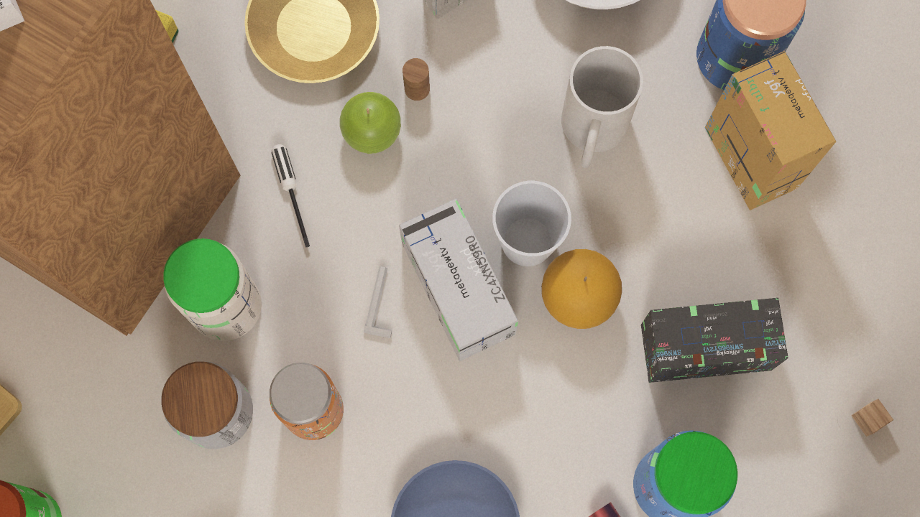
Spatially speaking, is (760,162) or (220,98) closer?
(760,162)

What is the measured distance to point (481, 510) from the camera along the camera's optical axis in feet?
4.332

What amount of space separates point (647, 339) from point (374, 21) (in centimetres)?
45.0

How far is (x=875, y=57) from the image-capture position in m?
1.446

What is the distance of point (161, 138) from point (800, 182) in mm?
652

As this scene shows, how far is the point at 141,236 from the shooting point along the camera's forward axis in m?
1.245

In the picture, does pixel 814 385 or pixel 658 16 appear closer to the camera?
pixel 814 385

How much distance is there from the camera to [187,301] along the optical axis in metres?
1.232

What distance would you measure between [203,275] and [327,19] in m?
0.362

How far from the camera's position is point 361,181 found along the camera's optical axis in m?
1.410

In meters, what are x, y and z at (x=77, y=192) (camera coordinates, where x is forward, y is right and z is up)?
(1.066, -0.307, 0.053)

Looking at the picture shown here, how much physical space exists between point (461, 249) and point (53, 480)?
0.471 metres

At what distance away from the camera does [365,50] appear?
4.676 feet

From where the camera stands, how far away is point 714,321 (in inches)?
51.07

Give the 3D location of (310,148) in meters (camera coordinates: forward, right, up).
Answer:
(1.419, -0.159, 0.117)

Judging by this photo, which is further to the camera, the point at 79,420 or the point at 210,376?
the point at 79,420

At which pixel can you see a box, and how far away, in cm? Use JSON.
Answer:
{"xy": [458, 279], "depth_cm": 130.8}

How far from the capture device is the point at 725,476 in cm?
118.9
